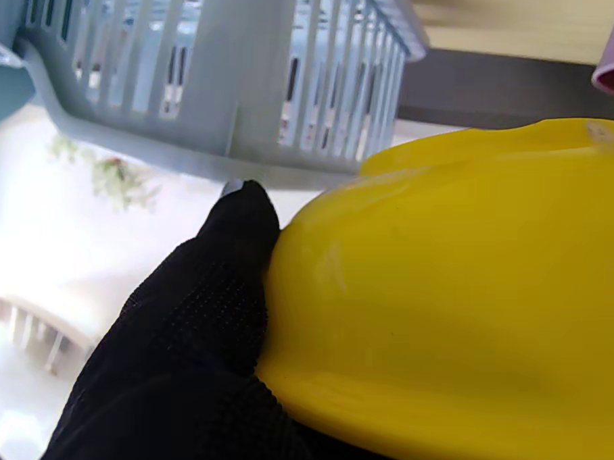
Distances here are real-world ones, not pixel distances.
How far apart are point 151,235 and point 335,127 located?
0.674 meters

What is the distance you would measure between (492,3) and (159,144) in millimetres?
348

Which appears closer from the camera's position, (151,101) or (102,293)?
(151,101)

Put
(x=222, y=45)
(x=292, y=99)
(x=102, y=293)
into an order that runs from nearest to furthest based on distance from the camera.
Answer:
(x=222, y=45), (x=292, y=99), (x=102, y=293)

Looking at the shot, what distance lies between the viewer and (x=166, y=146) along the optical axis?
162 mm

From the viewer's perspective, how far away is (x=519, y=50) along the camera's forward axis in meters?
0.444

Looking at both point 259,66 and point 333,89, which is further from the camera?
point 333,89

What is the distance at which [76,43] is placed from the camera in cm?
20.7

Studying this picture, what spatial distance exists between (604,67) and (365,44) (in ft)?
0.453

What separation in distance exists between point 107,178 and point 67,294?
1.053 ft

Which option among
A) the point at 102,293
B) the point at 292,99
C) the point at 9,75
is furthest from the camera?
the point at 102,293

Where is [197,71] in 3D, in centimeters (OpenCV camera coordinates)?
(-5.0, -7.2, 16.6)

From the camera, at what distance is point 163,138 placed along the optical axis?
17.0cm

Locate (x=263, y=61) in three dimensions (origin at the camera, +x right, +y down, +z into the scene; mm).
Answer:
(-20, -78, 171)

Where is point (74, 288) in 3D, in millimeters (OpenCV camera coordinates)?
(-579, 145, 891)

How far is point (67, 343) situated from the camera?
89.0 cm

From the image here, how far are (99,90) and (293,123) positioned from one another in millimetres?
108

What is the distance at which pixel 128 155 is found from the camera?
0.168 meters

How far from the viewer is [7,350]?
981mm

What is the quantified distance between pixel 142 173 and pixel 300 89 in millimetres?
705

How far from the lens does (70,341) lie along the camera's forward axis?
88.8 cm

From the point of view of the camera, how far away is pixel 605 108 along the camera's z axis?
0.446 meters

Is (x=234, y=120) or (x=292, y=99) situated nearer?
(x=234, y=120)
